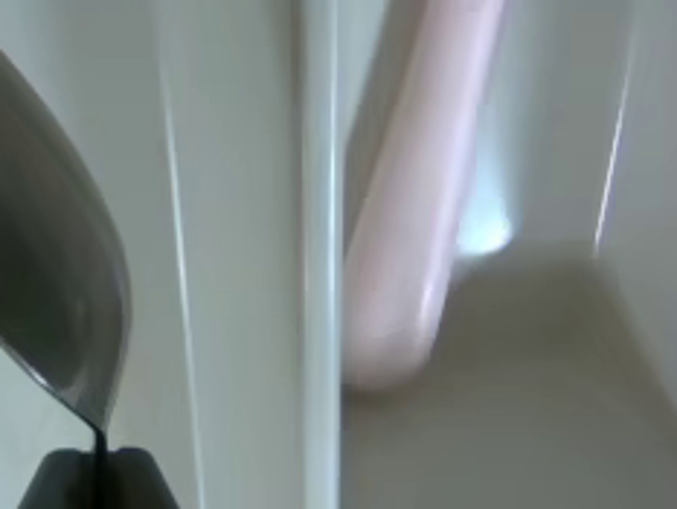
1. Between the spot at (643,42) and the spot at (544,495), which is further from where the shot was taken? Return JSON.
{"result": "spot at (544,495)"}
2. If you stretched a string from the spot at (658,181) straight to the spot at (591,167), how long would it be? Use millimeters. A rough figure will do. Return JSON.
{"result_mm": 14}
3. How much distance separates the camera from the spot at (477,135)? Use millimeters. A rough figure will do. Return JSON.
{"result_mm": 188}
